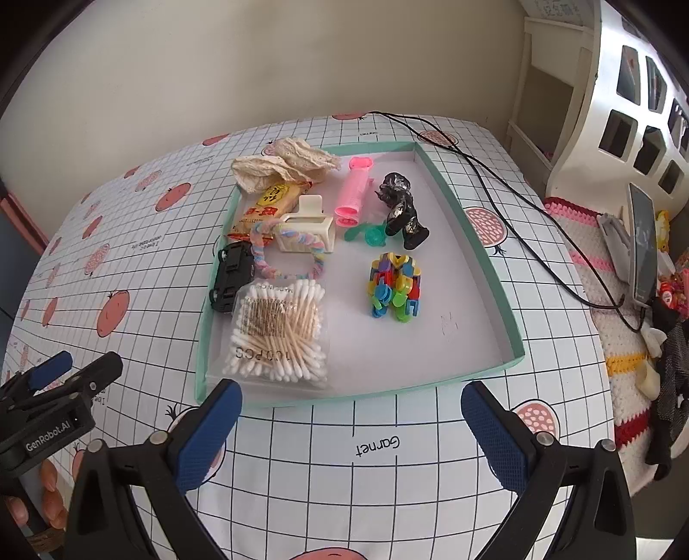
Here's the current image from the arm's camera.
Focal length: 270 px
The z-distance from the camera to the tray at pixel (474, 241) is two hundred eleven millimetres.
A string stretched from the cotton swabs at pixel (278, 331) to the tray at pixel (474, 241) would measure one hundred seventy-eight millimetres.
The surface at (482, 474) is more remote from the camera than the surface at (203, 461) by seventy-seven millimetres.
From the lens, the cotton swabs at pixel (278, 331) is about one hundred seventy-five millimetres away.
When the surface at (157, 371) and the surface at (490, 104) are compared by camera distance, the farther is the surface at (490, 104).
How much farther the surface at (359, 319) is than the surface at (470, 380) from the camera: twenty-nine millimetres.
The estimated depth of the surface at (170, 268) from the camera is two hundred sixty-one millimetres.
